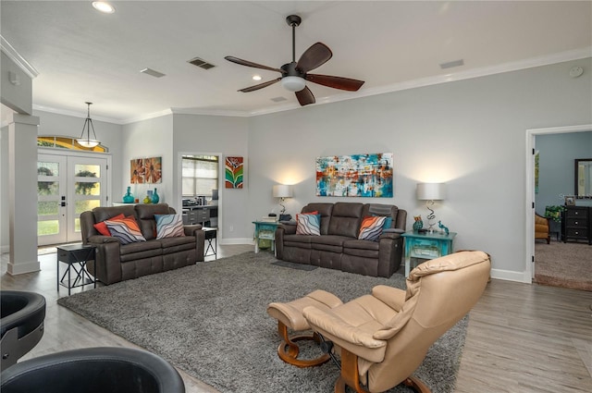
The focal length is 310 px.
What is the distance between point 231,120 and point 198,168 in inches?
123

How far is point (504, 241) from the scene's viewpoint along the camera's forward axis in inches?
173

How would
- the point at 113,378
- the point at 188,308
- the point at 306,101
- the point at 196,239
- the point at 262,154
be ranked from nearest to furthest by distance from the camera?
the point at 113,378, the point at 188,308, the point at 306,101, the point at 196,239, the point at 262,154

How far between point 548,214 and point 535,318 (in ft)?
19.4

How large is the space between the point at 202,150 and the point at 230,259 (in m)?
2.73

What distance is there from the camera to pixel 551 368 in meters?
2.22

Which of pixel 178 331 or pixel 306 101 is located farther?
pixel 306 101

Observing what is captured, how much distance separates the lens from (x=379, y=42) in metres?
3.74

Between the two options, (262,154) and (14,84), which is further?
(262,154)

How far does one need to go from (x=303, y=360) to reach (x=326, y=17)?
10.3 feet

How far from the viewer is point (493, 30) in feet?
11.3

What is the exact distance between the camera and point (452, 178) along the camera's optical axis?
477cm

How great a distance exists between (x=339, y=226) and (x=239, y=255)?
190 centimetres

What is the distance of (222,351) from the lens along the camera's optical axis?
7.78 ft

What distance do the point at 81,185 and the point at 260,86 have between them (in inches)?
235

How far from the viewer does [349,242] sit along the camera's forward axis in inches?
185

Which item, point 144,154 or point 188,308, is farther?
point 144,154

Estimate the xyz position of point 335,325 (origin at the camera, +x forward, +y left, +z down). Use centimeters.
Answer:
(166, -21, 68)

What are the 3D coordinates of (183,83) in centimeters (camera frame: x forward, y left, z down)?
(525, 187, -188)

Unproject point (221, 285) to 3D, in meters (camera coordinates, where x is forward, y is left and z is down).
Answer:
(4.00, 0.94, 1.13)

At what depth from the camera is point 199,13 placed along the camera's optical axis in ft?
10.4

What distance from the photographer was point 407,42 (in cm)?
374

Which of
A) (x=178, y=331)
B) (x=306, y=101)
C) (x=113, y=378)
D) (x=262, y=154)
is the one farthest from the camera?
(x=262, y=154)
